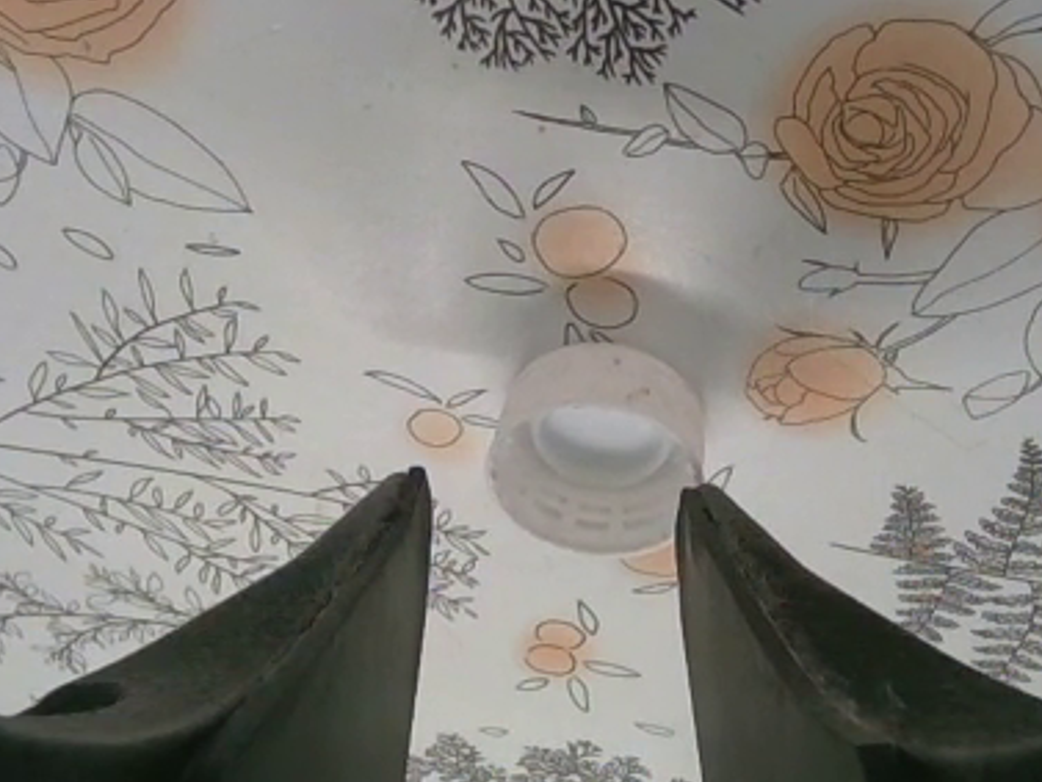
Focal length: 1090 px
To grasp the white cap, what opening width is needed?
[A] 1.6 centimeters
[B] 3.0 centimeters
[B] 3.0 centimeters
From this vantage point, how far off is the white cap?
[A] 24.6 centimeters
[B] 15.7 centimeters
[B] 15.7 centimeters
